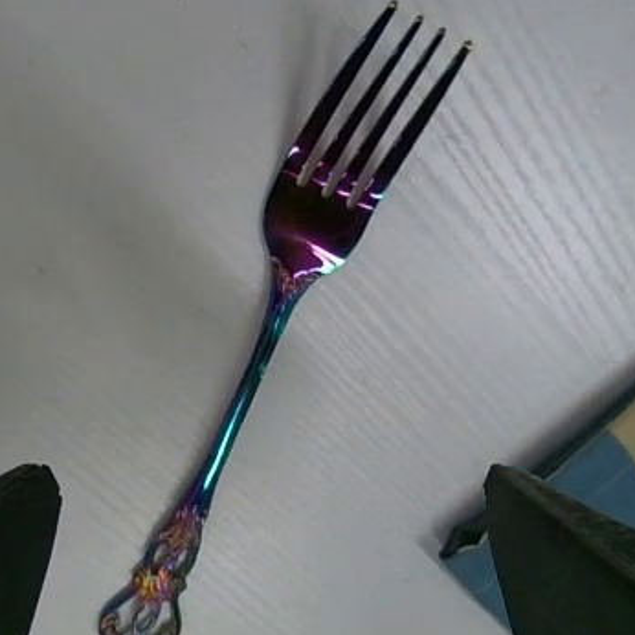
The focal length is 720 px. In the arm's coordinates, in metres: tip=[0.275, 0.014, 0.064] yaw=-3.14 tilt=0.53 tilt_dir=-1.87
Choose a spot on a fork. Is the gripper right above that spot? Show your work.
Fork: at (311, 228)
Going straight down, the gripper lands at: (243, 393)
Error right in the image ≈ 0.018 m
Error up in the image ≈ 0.044 m
Image right, in the arm's axes = (cos(yaw), sin(yaw)) = (cos(-3.14), sin(-3.14)) = (-1.000, -0.002)
Image up, in the arm's axes = (-sin(yaw), cos(yaw)) = (0.002, -1.000)
Move = error right * image right + error up * image up = 0.018 * (-1.000, -0.002) + 0.044 * (0.002, -1.000) = (-0.018, -0.044) m
Goal = tip + move = (0.275, 0.014) + (-0.018, -0.044) = (0.257, -0.030) m
Distance to move = sqrt((-0.018)^2 + (-0.044)^2) = 0.048 m
Lined up (within 0.02 m)? 0.048 >= 0.02, so no
